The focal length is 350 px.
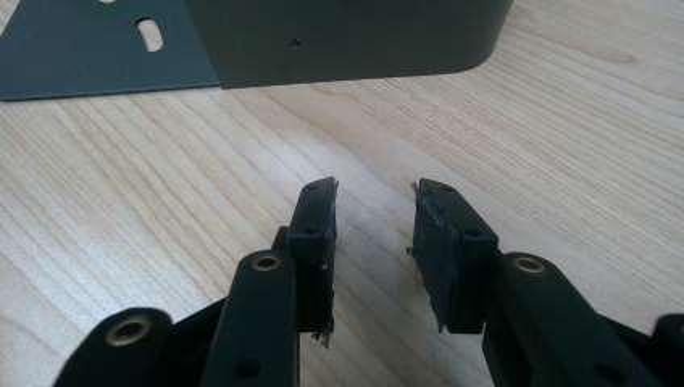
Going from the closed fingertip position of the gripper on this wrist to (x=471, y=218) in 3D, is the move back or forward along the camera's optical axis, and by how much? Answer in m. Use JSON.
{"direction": "back", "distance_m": 0.040}

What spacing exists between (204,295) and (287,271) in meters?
0.056

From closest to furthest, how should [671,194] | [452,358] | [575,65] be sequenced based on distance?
1. [452,358]
2. [671,194]
3. [575,65]

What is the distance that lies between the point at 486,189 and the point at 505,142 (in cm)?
2.2

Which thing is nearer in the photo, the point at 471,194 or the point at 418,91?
the point at 471,194

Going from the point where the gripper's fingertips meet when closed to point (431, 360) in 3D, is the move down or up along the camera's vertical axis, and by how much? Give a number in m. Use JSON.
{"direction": "down", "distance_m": 0.040}

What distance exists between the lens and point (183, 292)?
10.6 centimetres

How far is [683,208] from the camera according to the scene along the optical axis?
4.55 inches

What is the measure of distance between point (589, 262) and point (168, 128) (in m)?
0.153

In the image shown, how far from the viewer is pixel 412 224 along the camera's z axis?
0.115m

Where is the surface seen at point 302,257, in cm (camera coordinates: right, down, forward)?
(-0.8, 1.2, 6.8)

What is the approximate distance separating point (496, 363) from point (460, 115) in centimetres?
9.4

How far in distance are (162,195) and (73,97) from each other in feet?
0.216

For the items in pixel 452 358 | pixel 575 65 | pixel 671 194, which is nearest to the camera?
pixel 452 358

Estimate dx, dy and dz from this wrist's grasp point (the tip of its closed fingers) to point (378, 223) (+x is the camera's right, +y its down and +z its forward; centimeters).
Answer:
(0.3, 0.3, 0.3)

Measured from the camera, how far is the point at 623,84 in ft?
0.462

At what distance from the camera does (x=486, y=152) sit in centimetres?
12.7

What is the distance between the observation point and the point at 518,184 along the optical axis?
0.121m

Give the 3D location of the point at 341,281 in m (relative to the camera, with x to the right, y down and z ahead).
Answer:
(0.000, 0.027, 0.107)

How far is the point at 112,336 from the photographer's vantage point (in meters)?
0.051

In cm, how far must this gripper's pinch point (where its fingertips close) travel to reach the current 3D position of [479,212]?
3.7

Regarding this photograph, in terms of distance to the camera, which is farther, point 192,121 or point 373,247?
point 192,121

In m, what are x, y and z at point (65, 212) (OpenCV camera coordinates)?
(-0.094, 0.007, 0.119)

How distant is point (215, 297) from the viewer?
10.5 centimetres

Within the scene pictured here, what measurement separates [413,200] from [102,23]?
16.4 cm

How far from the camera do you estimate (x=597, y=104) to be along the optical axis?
13.7cm
